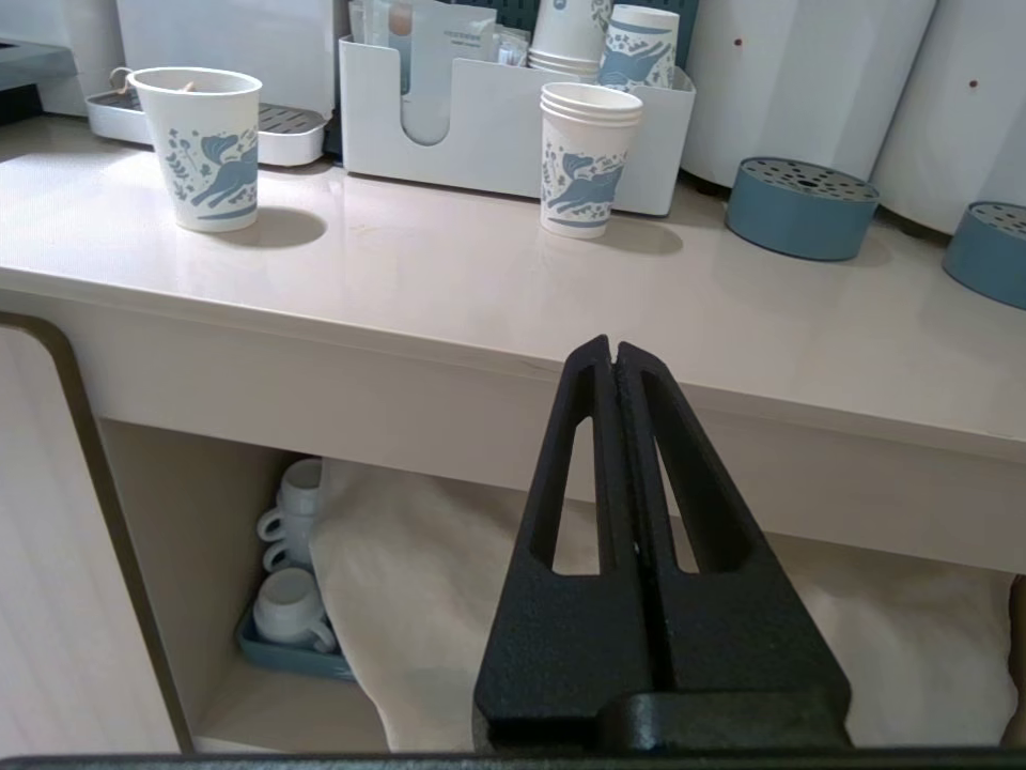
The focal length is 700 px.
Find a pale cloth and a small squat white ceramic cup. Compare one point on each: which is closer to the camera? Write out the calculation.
Pale cloth: at (412, 541), depth ≈ 68.7 cm
Small squat white ceramic cup: at (588, 126), depth ≈ 48.8 cm
Depths: 48.8 < 68.7
Closer: small squat white ceramic cup
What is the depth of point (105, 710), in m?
0.631
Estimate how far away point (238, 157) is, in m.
0.443
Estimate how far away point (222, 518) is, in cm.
65.6
